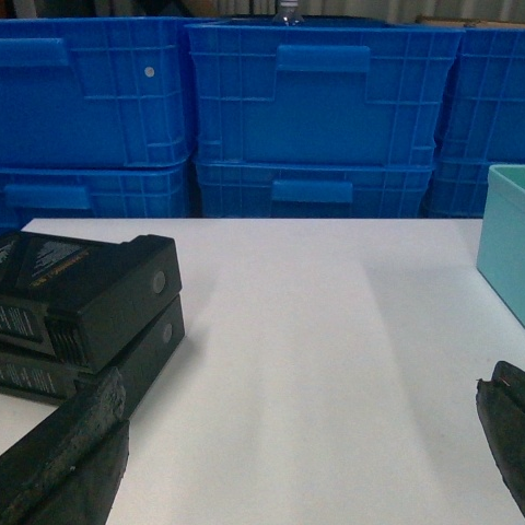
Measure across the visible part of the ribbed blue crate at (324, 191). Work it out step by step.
True size ≈ 29.5 cm
Opposite edges: (200, 188), (422, 195)
Size in the image = sqrt((422 - 200)^2 + (195 - 188)^2) = 222 px
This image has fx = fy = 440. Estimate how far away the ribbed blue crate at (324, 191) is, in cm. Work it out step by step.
Depth = focal length * true size / size in the image = 440 * 29.5 / 222 = 58.5 cm
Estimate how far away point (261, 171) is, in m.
0.572
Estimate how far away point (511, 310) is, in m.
0.382
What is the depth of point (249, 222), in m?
0.536
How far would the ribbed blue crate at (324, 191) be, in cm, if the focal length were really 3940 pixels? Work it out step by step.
Depth = focal length * true size / size in the image = 3940 * 29.5 / 222 = 523.6 cm
